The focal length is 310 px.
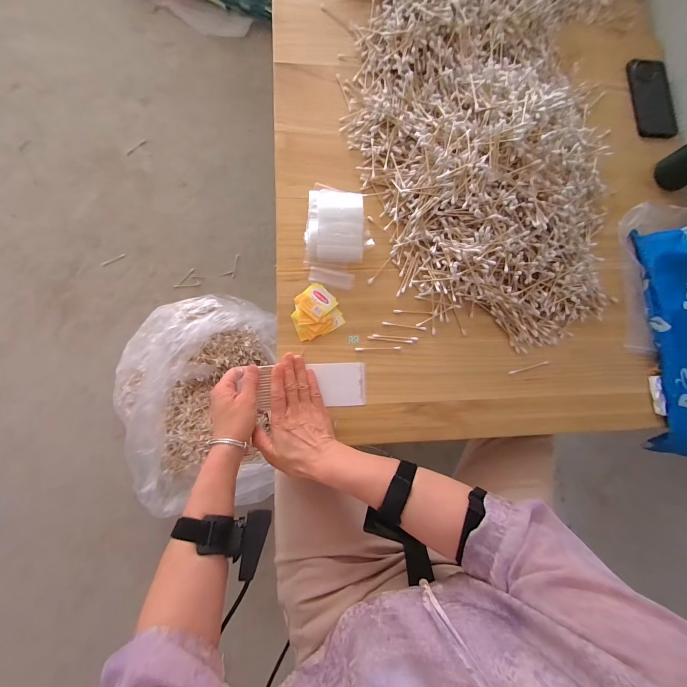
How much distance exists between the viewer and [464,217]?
1.479 feet

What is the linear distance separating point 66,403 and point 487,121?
1.185m

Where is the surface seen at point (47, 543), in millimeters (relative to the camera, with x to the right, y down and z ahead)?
(-796, 537, 827)

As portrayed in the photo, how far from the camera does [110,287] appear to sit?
2.891 ft

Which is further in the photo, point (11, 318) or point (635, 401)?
point (11, 318)

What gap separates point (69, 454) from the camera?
0.866m

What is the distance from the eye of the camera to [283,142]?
480 millimetres

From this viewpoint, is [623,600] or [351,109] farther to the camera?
[351,109]

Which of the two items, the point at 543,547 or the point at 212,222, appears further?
the point at 212,222

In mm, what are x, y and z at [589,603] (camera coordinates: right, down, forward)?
(168, 178, 211)

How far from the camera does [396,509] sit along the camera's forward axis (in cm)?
32.8

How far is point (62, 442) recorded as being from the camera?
0.862m

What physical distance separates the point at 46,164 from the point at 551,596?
1.421 meters

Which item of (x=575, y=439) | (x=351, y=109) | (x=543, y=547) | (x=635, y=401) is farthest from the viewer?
(x=575, y=439)

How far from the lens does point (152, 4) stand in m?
0.980

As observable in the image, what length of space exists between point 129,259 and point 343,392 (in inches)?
32.25

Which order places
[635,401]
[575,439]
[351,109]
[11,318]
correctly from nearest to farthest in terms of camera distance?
[635,401] < [351,109] < [575,439] < [11,318]

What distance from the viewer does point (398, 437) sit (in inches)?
17.41

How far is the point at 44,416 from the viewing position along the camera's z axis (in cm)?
85.4

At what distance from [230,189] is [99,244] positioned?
1.331ft

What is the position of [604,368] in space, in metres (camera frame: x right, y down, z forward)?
(0.387, 0.038, 0.456)

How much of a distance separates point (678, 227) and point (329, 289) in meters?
0.520

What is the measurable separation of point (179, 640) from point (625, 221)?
0.756 meters
